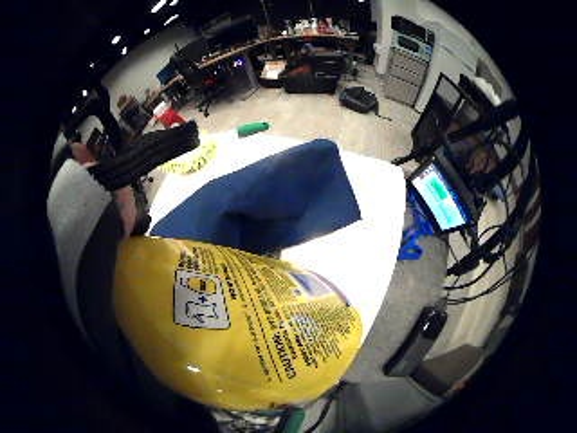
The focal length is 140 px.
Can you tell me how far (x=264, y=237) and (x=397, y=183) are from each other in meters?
0.253

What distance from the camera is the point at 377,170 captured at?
0.762 feet

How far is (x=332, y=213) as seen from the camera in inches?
8.23

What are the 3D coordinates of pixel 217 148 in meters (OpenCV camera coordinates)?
(-0.195, -0.155, 0.306)

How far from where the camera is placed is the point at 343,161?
9.87 inches

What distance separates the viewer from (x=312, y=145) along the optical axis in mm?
167

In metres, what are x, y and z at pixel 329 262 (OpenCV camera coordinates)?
(0.055, 0.083, 0.196)

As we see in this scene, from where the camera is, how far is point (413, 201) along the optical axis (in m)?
0.194

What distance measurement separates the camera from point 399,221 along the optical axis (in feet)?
0.622

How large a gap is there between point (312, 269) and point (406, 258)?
160 mm

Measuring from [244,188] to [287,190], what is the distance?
0.179 feet

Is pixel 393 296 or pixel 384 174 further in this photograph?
pixel 384 174

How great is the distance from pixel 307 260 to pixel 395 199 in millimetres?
186

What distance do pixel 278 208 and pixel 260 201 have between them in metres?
0.029

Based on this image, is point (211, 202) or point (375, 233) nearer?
point (211, 202)

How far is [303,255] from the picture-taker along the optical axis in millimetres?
206

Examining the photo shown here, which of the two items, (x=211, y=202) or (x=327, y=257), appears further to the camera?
(x=327, y=257)

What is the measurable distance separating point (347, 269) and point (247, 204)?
0.552 ft

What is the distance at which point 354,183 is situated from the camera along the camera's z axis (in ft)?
0.765

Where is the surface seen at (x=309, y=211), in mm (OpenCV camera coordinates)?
(25, 5, 209)

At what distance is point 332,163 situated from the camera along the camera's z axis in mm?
196
